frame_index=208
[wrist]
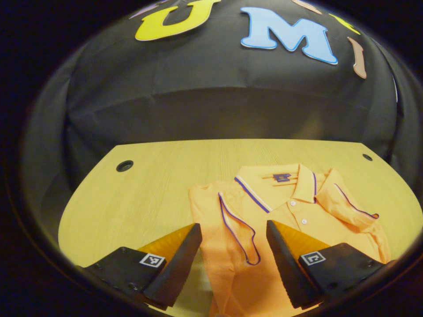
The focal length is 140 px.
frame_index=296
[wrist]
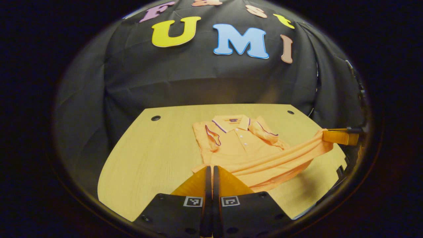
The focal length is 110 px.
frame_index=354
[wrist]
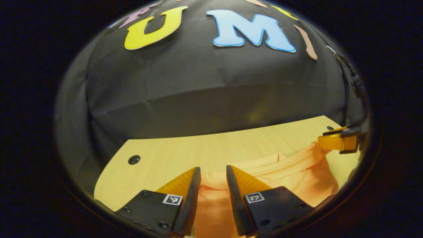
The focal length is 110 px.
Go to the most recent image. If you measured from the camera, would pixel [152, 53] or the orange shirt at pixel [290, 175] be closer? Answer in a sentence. The orange shirt at pixel [290, 175] is closer.
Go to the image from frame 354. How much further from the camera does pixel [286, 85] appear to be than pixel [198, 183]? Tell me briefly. 214 millimeters more distance.
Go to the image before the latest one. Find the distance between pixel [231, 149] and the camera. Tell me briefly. Depth: 340 millimeters.
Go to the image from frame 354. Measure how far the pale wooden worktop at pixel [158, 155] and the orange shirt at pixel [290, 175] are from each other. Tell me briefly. Estimated: 375 millimeters.
